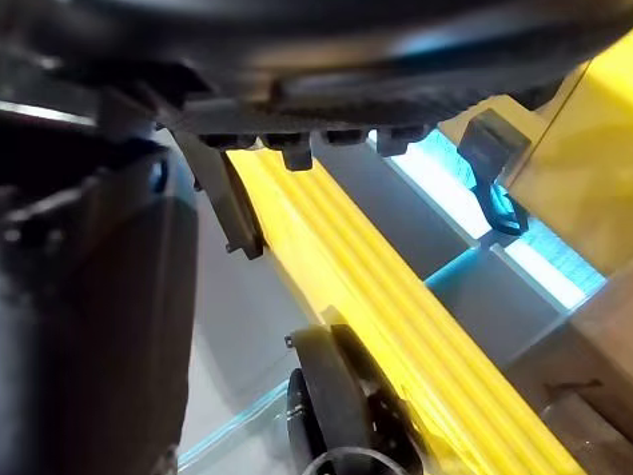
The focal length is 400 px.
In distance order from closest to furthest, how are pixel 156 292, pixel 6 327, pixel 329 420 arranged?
pixel 6 327 → pixel 156 292 → pixel 329 420

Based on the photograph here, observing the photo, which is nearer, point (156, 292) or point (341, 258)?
point (156, 292)

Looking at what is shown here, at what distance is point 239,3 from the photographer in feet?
0.150

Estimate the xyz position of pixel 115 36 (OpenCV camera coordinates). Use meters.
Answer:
(-0.025, -0.025, 0.048)

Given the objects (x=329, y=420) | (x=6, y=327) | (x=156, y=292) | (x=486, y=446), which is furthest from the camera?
(x=329, y=420)

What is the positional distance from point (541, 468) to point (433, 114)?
0.836ft

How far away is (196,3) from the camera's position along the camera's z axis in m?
0.045

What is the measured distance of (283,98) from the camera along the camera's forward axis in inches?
2.40

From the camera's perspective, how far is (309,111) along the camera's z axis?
2.67 inches

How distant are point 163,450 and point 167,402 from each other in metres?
0.010

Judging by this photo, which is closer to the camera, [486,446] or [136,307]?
[136,307]

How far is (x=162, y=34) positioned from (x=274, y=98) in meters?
0.019

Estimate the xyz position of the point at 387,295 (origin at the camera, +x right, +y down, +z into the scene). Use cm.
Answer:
(5.0, 4.1, 28.5)

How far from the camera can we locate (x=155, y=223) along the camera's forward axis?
0.194 ft

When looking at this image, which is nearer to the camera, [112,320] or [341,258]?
[112,320]

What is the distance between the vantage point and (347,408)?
12.63 inches

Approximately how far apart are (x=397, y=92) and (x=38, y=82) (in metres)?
0.051

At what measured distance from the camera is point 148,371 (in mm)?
63

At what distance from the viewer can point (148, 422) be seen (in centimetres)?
6.5

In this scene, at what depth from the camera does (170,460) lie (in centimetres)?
7.7

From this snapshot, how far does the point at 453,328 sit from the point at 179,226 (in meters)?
0.245

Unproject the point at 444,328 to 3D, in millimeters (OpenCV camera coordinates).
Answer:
(85, 61, 275)

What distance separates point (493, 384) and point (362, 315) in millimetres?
92
